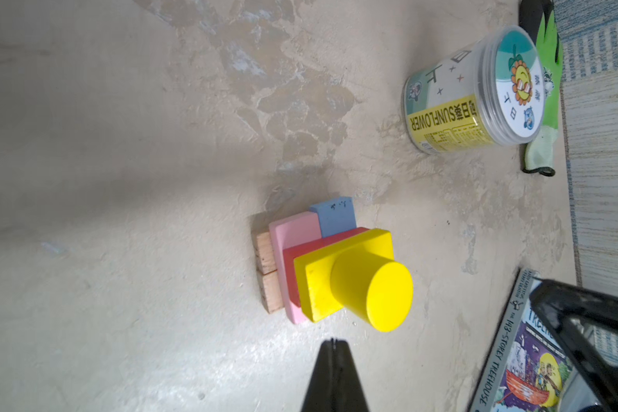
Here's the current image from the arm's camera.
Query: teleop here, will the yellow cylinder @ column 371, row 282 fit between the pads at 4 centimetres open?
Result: yes
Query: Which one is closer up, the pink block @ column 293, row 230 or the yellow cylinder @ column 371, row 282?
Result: the yellow cylinder
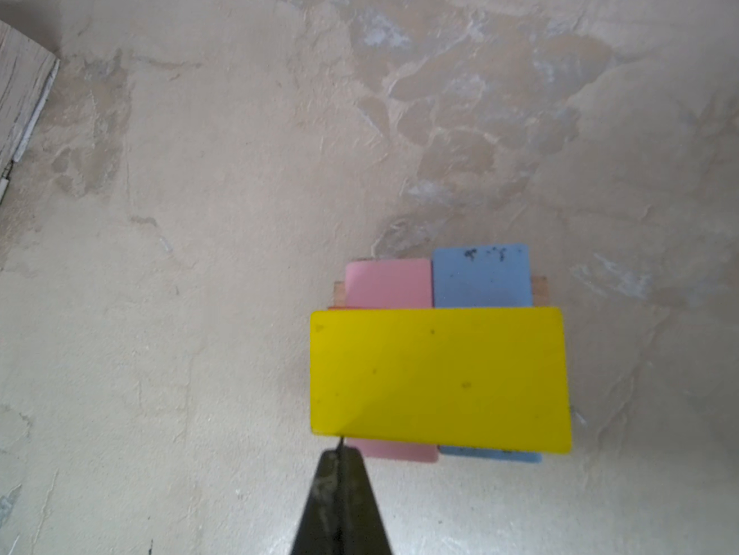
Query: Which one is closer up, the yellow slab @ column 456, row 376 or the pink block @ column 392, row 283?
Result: the yellow slab
